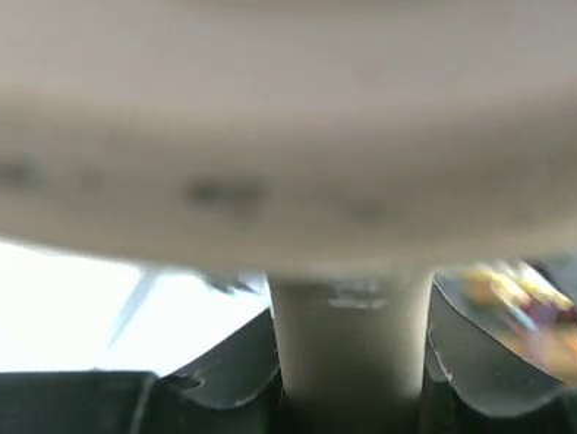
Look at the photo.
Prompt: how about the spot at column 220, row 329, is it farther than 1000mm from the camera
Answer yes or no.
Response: no

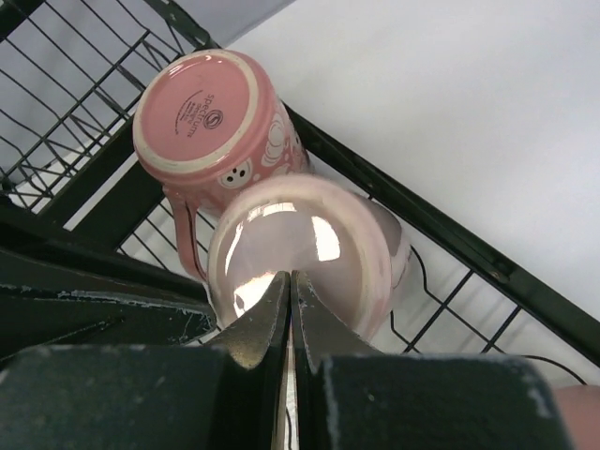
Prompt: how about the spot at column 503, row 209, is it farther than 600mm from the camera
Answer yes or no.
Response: no

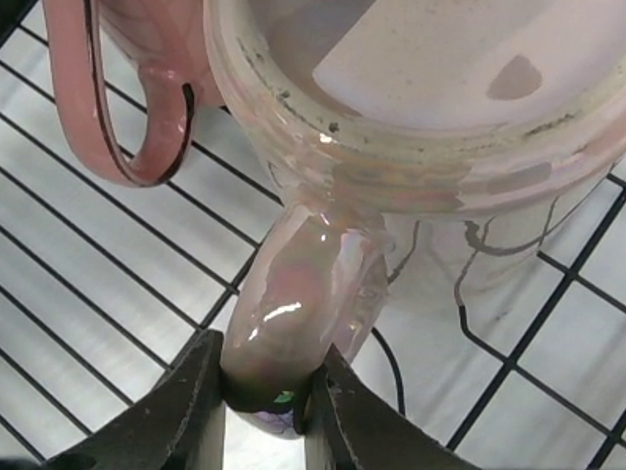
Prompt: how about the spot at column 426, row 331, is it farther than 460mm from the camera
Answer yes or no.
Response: no

